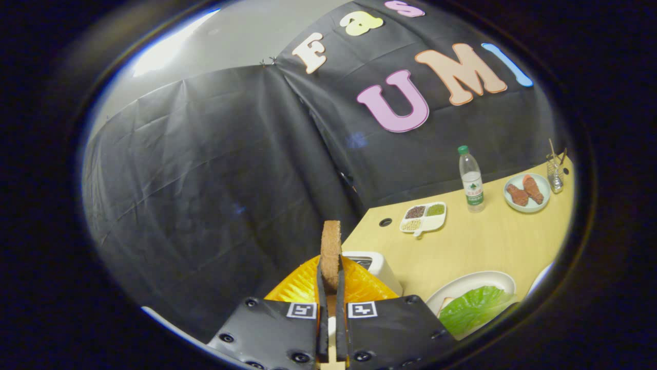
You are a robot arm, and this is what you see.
Which of the spot at (x=294, y=186) or the spot at (x=241, y=141) is the shorter distance from the camera?
a: the spot at (x=241, y=141) b: the spot at (x=294, y=186)
a: the spot at (x=241, y=141)
Please compare the spot at (x=392, y=128) and the spot at (x=469, y=180) and say which is nearer to the camera.
a: the spot at (x=392, y=128) b: the spot at (x=469, y=180)
b: the spot at (x=469, y=180)
Depth comparison between the spot at (x=399, y=273) and the spot at (x=272, y=75): which is farther?
a: the spot at (x=399, y=273) b: the spot at (x=272, y=75)
b: the spot at (x=272, y=75)
i need the depth for the spot at (x=264, y=84)
a: 17 inches b: 31 inches
b: 31 inches
How distant is the spot at (x=294, y=186) from the spot at (x=399, y=273)?
a: 40 inches b: 24 inches
b: 24 inches
